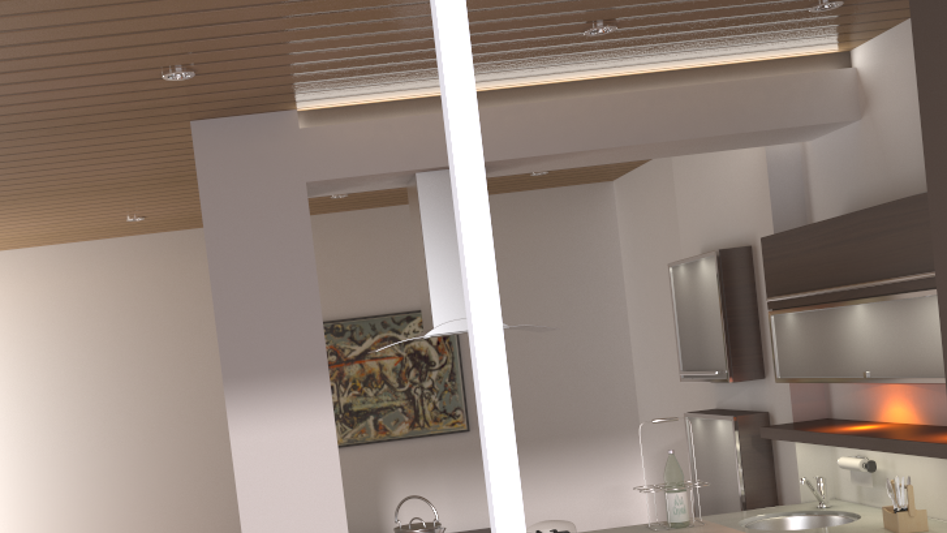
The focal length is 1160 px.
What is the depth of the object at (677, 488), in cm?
476.7
